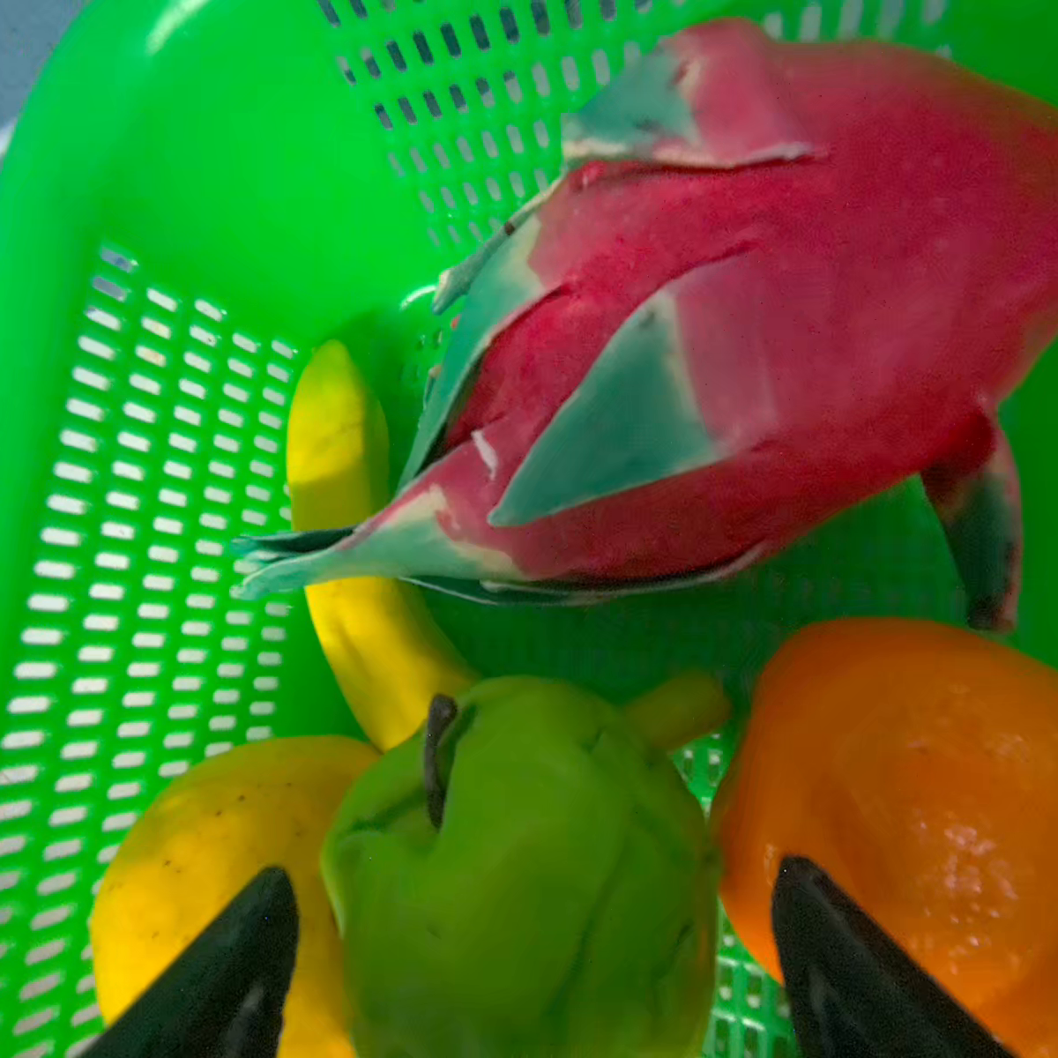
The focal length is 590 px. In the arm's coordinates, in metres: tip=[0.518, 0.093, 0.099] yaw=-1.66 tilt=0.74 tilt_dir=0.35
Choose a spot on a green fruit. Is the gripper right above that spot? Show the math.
Green fruit: pixel (525, 920)
Spot straight below the gripper: (519, 893)
Offset right in the image ≈ 0.006 m
Offset up in the image ≈ 0.001 m
Image right, in the arm's axes = (cos(yaw), sin(yaw)) = (cos(-1.66), sin(-1.66)) = (-0.089, -0.996)
Image up, in the arm's axes = (-sin(yaw), cos(yaw)) = (0.996, -0.089)
Move = offset right × image right + offset up × image up = 0.006 × (-0.089, -0.996) + 0.001 × (0.996, -0.089) = (0.000, -0.006) m
Goal = tip + move = (0.518, 0.093) + (0.000, -0.006) = (0.518, 0.087) m
Distance to move = √(0.000² + (-0.006)²) = 0.006 m
Lined up (within 0.02 m)? 0.006 < 0.02, so yes
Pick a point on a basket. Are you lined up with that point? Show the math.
Basket: pixel (261, 160)
Spot straight below the gripper: (519, 893)
Offset right in the image ≈ -0.069 m
Offset up in the image ≈ 0.148 m
Image right, in the arm's axes = (cos(yaw), sin(yaw)) = (cos(-1.66), sin(-1.66)) = (-0.089, -0.996)
Image up, in the arm's axes = (-sin(yaw), cos(yaw)) = (0.996, -0.089)
Move = offset right × image right + offset up × image up = -0.069 × (-0.089, -0.996) + 0.148 × (0.996, -0.089) = (0.154, 0.056) m
Goal = tip + move = (0.518, 0.093) + (0.154, 0.056) = (0.672, 0.149) m
Distance to move = √(0.154² + 0.056²) = 0.164 m
Lined up (within 0.02 m)? 0.164 ≥ 0.02, so no
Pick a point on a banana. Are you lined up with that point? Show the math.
Banana: pixel (397, 663)
Spot straight below the gripper: (519, 893)
Offset right in the image ≈ -0.047 m
Offset up in the image ≈ 0.034 m
Image right, in the arm's axes = (cos(yaw), sin(yaw)) = (cos(-1.66), sin(-1.66)) = (-0.089, -0.996)
Image up, in the arm's axes = (-sin(yaw), cos(yaw)) = (0.996, -0.089)
Move = offset right × image right + offset up × image up = -0.047 × (-0.089, -0.996) + 0.034 × (0.996, -0.089) = (0.038, 0.044) m
Goal = tip + move = (0.518, 0.093) + (0.038, 0.044) = (0.556, 0.137) m
Distance to move = √(0.038² + 0.044²) = 0.058 m
Lined up (within 0.02 m)? 0.058 ≥ 0.02, so no
